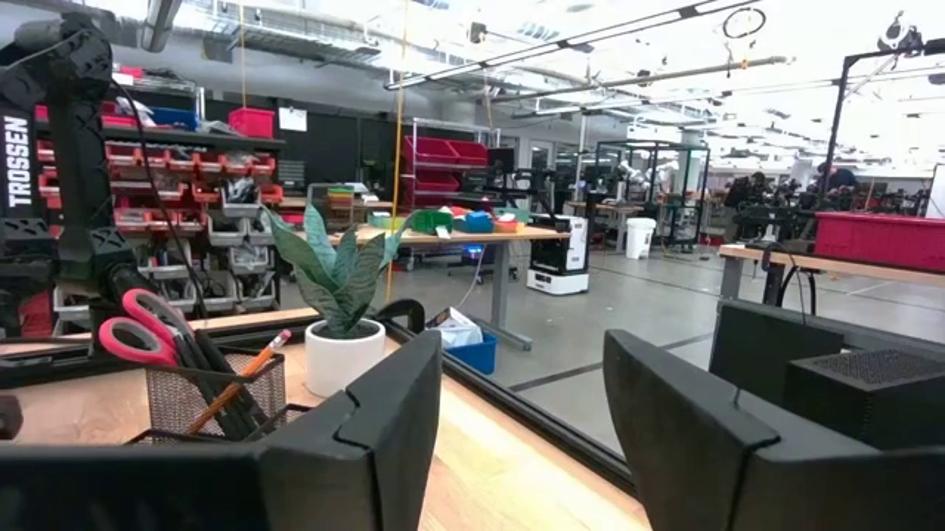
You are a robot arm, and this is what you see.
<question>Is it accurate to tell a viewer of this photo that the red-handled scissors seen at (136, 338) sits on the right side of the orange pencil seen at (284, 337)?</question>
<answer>no</answer>
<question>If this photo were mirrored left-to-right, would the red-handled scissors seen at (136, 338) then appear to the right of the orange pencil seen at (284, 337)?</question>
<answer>yes</answer>
